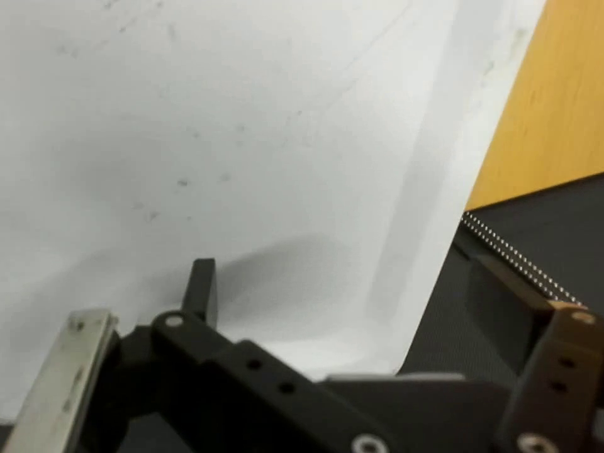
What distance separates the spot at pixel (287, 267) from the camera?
The camera is 10.1 in from the spot at pixel (287, 267).
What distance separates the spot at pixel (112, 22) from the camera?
The camera is 6.8 in from the spot at pixel (112, 22).
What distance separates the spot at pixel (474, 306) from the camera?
The camera is 6.5 in from the spot at pixel (474, 306).
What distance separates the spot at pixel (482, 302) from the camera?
The camera is 6.3 in from the spot at pixel (482, 302).
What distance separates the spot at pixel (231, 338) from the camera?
The camera is 10.7 in from the spot at pixel (231, 338).
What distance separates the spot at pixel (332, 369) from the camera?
The camera is 11.9 in from the spot at pixel (332, 369).
